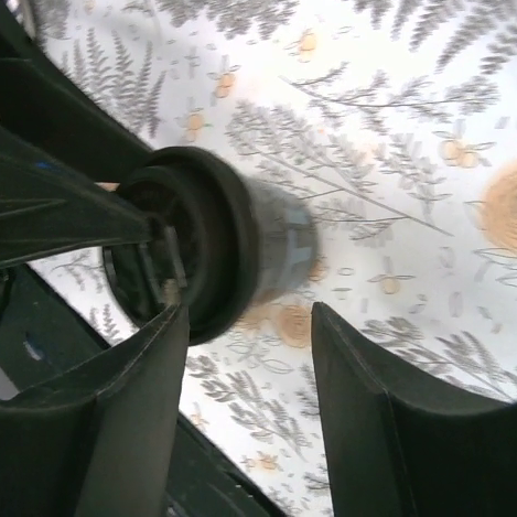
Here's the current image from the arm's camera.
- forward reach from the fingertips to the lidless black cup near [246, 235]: 33 millimetres.
